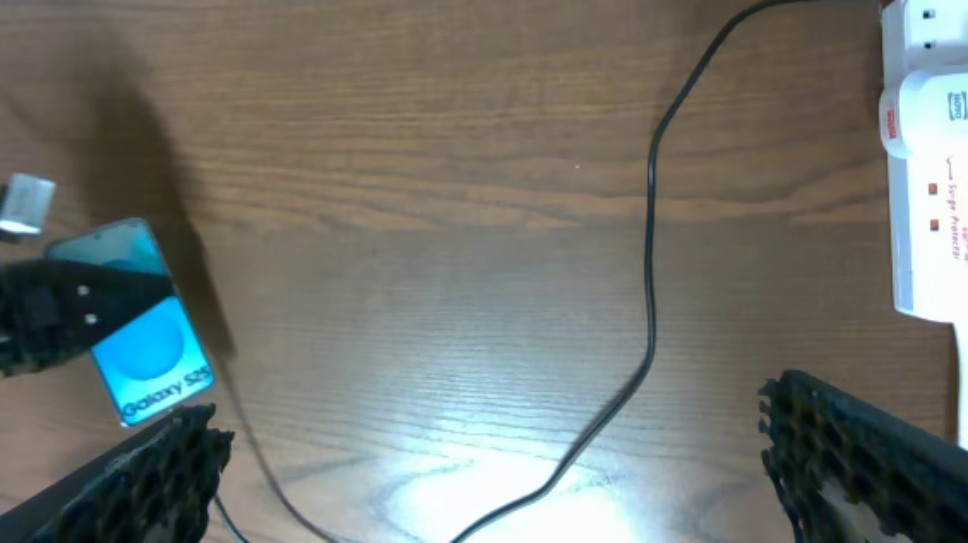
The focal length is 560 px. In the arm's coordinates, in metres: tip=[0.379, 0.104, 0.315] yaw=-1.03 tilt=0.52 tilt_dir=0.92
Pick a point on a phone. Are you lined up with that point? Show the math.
Phone: at (149, 357)
Spot straight below the gripper: (563, 301)
Error right in the image ~ -0.306 m
Error up in the image ~ -0.044 m
Image right, in the arm's axes = (cos(yaw), sin(yaw)) = (cos(-1.03), sin(-1.03)) = (0.515, -0.857)
Image up, in the arm's axes = (-sin(yaw), cos(yaw)) = (0.857, 0.515)
Move = error right * image right + error up * image up = -0.306 * (0.515, -0.857) + (-0.044) * (0.857, 0.515) = (-0.195, 0.240) m
Goal = tip + move = (0.379, 0.104) + (-0.195, 0.240) = (0.184, 0.344) m
Length of the move = sqrt((-0.195)**2 + 0.240**2) = 0.309 m
Lined up (within 0.02 m)? 0.309 >= 0.02, so no
